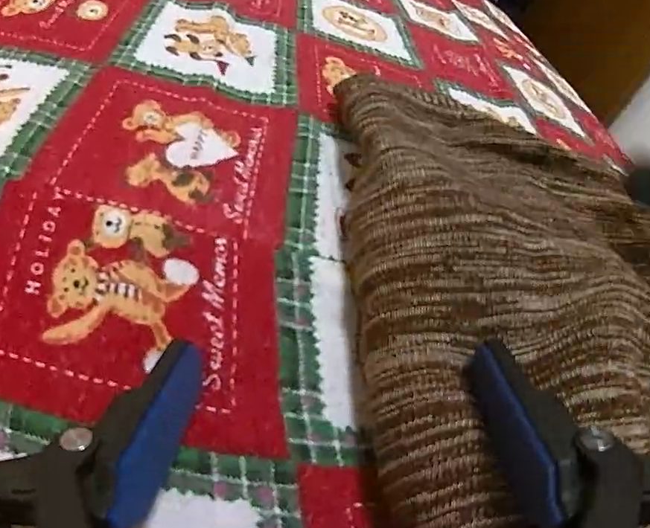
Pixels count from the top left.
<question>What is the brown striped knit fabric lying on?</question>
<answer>It is lying on a cloth printed with patchwork squares and teddy bears.</answer>
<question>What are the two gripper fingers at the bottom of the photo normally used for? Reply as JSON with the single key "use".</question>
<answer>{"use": "gripping and picking up objects"}</answer>
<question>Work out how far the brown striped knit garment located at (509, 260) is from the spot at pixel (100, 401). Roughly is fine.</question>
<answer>13cm</answer>
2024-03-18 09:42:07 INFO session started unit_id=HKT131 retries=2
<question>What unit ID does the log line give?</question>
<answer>The log line gives the unit ID as HKT131.</answer>
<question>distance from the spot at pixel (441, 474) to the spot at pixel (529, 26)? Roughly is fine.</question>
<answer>285cm</answer>
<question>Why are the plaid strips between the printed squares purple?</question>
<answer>They're green, not purple.</answer>
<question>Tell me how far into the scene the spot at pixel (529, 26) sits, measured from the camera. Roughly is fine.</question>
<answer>224cm</answer>
